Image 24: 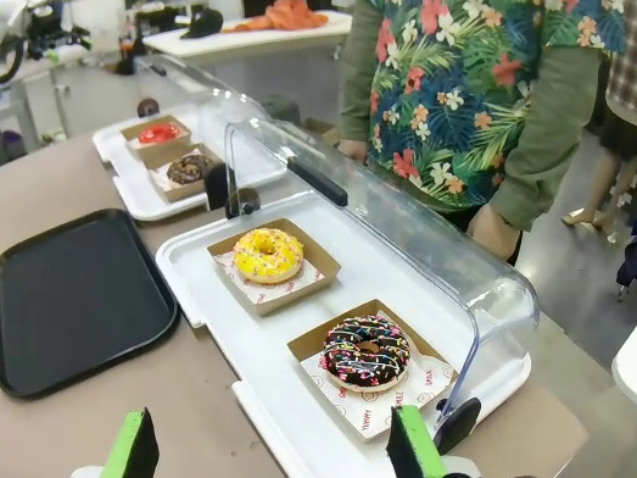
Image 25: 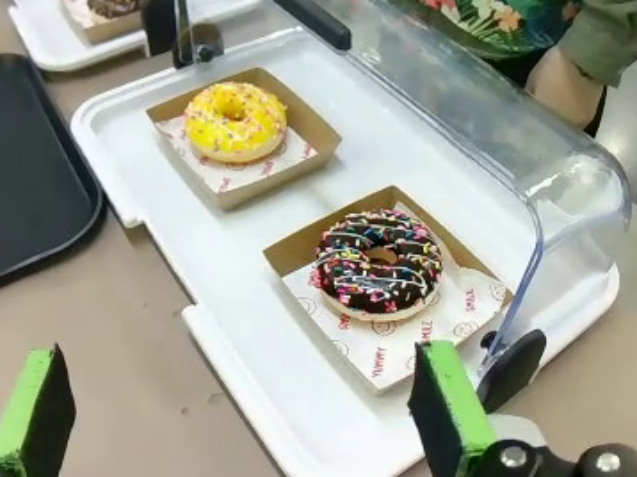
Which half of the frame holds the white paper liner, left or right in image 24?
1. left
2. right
2. right
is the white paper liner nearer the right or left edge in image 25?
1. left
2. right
2. right
